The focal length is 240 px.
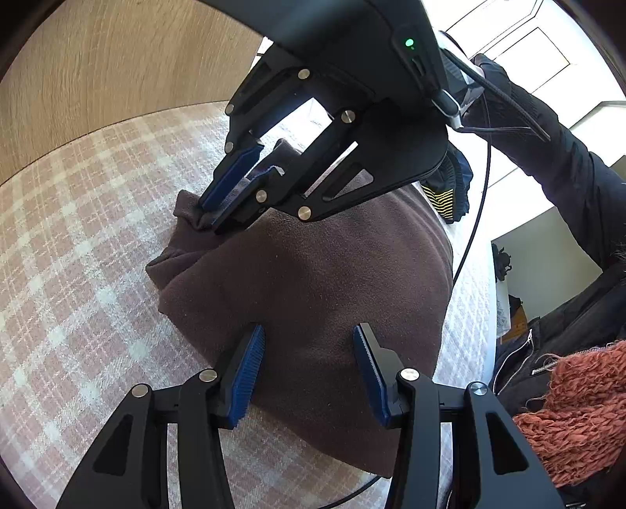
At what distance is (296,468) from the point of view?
0.124 m

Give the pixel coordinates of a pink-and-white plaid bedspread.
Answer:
[78,235]

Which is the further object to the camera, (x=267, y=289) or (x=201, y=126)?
(x=201, y=126)

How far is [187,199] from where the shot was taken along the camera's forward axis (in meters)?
0.153

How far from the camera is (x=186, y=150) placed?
0.608 ft

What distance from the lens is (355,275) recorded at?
0.153 meters

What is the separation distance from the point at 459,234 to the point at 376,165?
53.9 centimetres

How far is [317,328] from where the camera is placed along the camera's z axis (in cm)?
13.5

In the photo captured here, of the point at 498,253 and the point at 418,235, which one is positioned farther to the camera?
the point at 498,253

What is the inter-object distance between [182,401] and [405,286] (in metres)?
0.154

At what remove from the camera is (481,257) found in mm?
589

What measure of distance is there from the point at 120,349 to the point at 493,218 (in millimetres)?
1402

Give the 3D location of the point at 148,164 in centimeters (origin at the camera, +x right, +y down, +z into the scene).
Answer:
(-13.7, -8.8, 15.9)

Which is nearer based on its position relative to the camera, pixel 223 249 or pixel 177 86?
pixel 223 249

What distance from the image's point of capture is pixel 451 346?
28.7 cm

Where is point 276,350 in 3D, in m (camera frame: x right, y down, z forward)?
(-0.018, 0.047, 0.130)

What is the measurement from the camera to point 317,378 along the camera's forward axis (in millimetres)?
125

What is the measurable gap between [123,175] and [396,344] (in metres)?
0.244

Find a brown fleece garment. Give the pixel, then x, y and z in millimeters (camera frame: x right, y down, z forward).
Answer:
(313,274), at (3, 5, 142)
